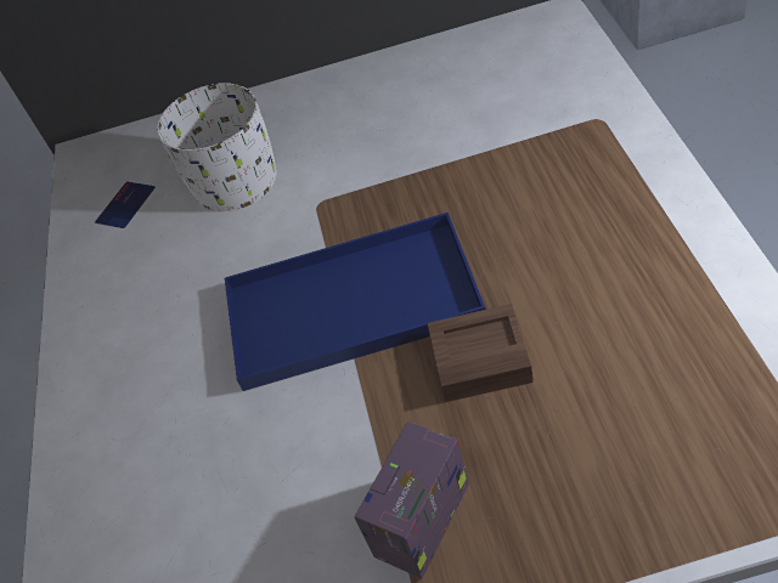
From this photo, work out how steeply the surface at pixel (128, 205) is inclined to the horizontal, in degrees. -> around 0 degrees
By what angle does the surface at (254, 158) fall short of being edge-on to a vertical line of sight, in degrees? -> around 2 degrees
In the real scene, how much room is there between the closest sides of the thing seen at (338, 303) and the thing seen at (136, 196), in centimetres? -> around 22 cm
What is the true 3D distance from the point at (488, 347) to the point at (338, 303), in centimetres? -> around 21 cm
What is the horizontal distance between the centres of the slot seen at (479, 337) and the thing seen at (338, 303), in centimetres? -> around 18 cm
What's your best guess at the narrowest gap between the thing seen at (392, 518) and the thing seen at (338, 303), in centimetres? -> around 16 cm
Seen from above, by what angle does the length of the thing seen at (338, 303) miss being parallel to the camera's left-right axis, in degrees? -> around 13 degrees
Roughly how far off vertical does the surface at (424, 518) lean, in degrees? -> around 1 degree
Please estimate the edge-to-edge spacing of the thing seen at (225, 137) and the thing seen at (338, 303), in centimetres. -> around 14 cm
